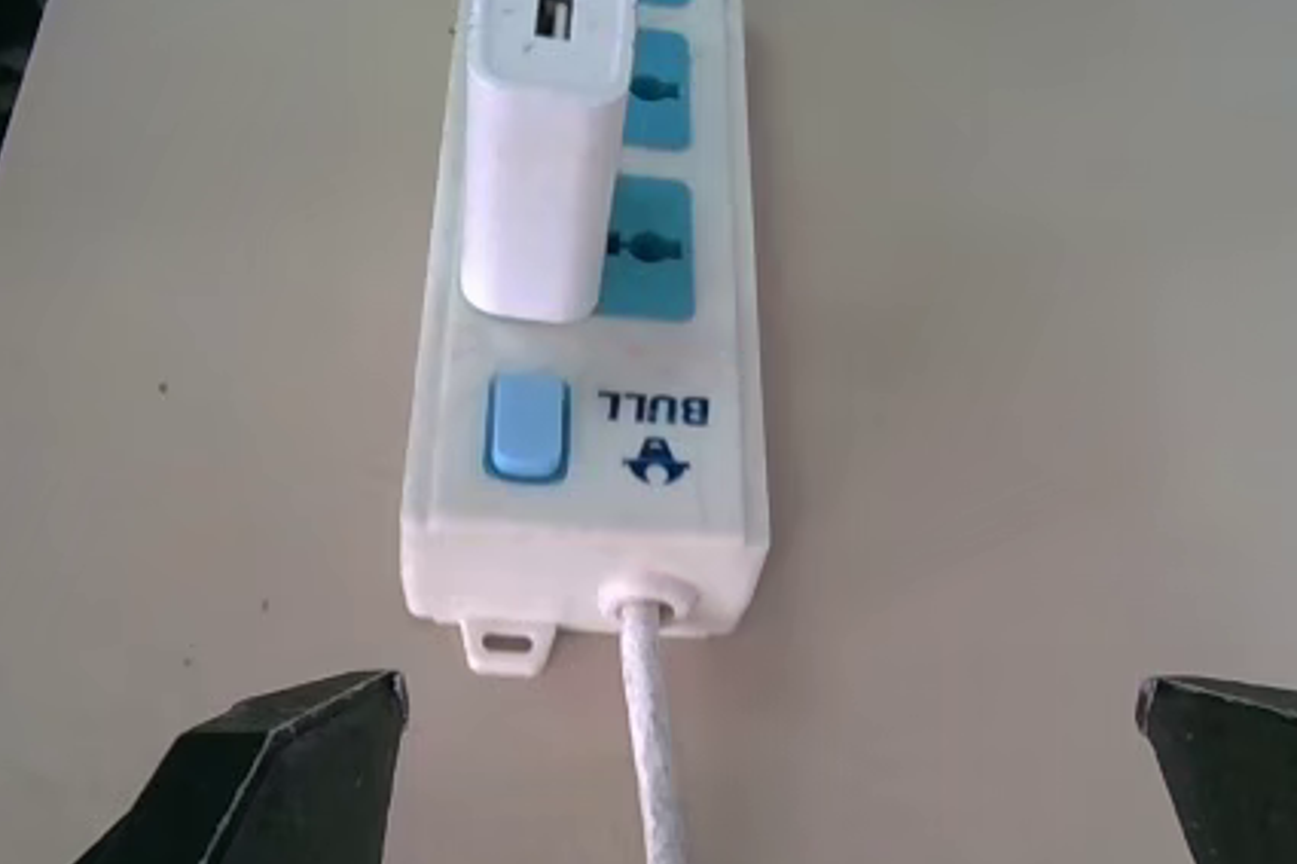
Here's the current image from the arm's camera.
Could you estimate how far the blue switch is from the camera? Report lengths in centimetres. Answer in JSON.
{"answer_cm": 18.2}
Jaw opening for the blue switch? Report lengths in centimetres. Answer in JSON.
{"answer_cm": 1.2}
